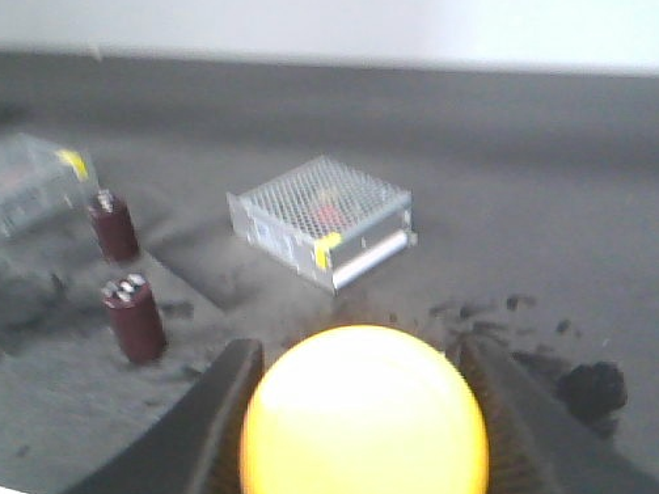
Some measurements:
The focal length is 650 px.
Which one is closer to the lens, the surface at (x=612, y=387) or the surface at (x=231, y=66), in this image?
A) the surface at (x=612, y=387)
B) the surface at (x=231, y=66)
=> A
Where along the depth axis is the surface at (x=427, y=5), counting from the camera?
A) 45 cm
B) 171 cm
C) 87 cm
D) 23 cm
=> C
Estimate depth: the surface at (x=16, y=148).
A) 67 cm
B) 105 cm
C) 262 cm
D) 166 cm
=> A
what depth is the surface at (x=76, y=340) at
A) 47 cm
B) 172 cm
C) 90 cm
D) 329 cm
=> A
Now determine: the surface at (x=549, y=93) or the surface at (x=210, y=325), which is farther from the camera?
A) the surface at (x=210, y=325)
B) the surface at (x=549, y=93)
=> B
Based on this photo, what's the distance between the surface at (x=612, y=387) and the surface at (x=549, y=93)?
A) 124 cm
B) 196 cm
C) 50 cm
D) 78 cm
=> C
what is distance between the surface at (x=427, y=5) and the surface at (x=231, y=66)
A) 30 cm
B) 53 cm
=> A
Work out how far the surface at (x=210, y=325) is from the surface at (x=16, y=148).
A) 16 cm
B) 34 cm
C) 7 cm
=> B
